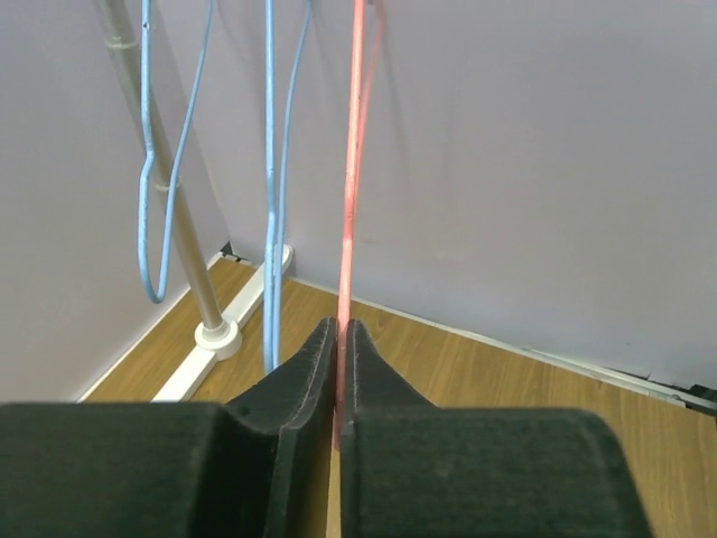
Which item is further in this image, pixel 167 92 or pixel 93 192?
pixel 167 92

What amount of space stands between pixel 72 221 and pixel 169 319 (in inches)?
7.76

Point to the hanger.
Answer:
(353,168)

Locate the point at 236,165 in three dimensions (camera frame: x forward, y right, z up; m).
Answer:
(0.626, -0.178, 0.156)

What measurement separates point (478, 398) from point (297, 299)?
28.8cm

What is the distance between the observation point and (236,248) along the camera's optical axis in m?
0.76

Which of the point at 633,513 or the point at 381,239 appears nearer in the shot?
the point at 633,513

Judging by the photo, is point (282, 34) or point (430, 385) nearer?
point (282, 34)

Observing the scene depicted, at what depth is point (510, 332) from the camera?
631mm

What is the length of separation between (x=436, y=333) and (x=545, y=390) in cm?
15.2

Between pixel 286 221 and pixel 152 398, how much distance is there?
0.30m

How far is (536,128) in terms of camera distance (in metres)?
0.43

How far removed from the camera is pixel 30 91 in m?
0.41

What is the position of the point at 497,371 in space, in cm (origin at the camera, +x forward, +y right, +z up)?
(55.6, 17.4, -12.3)

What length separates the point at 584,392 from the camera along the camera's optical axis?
0.53 m

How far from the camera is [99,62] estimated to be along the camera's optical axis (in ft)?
1.51

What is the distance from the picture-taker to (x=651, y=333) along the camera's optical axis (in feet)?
1.77

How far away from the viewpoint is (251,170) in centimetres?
62.2
